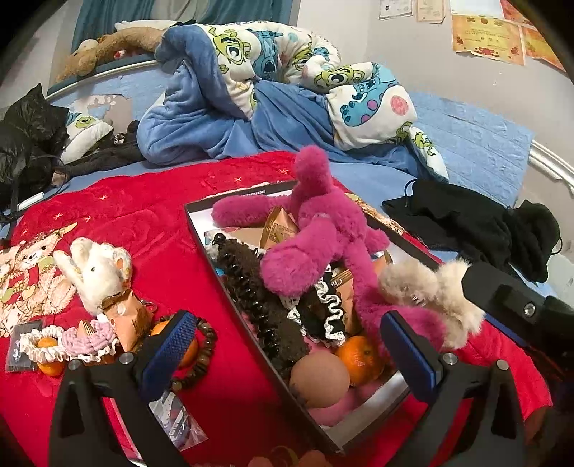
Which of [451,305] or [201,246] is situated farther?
[201,246]

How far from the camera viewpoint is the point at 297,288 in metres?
0.140

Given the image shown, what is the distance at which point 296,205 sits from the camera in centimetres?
23.0

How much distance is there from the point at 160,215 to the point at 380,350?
0.368 meters

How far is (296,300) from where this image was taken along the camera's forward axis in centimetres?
15.8

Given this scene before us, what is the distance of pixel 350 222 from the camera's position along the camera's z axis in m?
0.203

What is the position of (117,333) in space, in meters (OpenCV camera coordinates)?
(-0.133, 0.068, 0.124)

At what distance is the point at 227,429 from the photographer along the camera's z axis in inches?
4.27

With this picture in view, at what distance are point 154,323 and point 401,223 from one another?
408 mm

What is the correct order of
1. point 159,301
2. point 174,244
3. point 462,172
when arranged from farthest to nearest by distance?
point 462,172 > point 174,244 > point 159,301

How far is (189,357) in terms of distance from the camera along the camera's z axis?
0.139 metres

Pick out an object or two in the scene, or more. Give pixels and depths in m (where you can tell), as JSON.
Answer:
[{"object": "tan ball", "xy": [319, 377], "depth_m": 0.104}, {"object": "black bag", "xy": [29, 137]}, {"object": "lace scrunchie", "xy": [330, 316]}, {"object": "beige fluffy clip", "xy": [434, 295], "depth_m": 0.120}, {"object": "bead bracelet", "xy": [205, 352]}, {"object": "magenta plush", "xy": [323, 230], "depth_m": 0.173}]

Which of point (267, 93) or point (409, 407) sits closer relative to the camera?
point (409, 407)

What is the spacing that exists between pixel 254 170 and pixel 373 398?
51.6 cm

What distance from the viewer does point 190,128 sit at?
0.582m

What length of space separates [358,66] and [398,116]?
29.3cm

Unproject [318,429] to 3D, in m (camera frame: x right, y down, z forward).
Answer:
(0.017, 0.100, 0.089)

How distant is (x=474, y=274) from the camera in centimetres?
11.4
